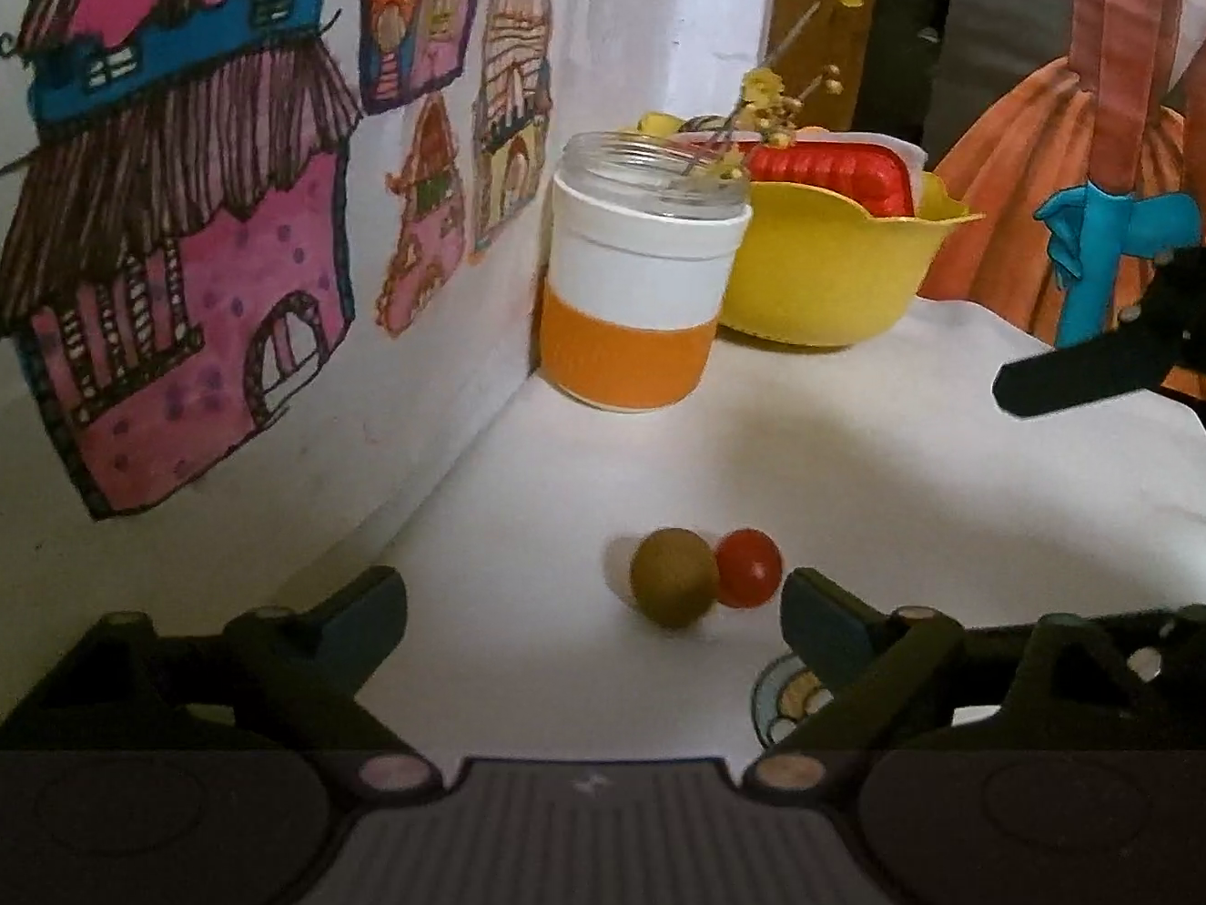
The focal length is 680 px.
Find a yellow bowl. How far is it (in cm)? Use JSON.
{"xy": [825, 272], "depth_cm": 31.6}
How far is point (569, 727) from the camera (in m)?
0.163
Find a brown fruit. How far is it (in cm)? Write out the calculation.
Position in the image: (674, 568)
Edges: (673, 528), (673, 628)
Span in the image = 628 − 528 = 100 px
Physical span ≈ 3.0 cm
Distance from the camera = focal length × physical span / span in the image = 680 × 3.0 / 100 = 20.4 cm
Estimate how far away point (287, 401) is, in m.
0.128
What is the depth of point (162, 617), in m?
0.103
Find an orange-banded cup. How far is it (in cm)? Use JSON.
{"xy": [643, 227], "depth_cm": 24.6}
